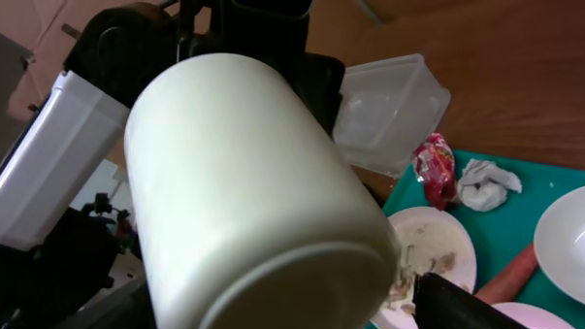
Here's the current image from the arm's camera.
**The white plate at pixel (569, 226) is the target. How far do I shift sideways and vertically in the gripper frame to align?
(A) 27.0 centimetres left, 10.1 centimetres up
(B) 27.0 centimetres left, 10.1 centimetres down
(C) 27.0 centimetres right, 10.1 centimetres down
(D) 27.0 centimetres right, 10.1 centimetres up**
(C)

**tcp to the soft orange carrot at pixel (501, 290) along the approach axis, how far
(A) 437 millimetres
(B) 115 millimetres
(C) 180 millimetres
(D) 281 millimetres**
(C)

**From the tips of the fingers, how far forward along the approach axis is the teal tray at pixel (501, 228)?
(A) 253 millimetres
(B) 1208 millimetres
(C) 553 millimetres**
(A)

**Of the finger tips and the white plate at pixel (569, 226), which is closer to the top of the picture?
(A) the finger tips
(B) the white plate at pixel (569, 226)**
(B)

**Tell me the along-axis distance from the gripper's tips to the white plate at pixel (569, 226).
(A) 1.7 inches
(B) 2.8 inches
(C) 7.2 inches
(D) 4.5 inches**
(C)

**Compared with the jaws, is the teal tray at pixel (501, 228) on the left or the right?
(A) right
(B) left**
(A)

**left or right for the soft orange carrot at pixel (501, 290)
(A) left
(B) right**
(B)

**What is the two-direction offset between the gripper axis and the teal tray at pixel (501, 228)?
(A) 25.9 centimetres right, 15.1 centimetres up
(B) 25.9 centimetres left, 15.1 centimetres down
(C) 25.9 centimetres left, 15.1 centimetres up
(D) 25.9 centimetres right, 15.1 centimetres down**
(D)

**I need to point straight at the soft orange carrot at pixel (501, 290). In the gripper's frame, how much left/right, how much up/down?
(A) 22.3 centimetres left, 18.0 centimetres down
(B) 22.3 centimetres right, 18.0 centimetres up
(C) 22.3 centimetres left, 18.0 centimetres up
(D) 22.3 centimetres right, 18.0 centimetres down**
(D)

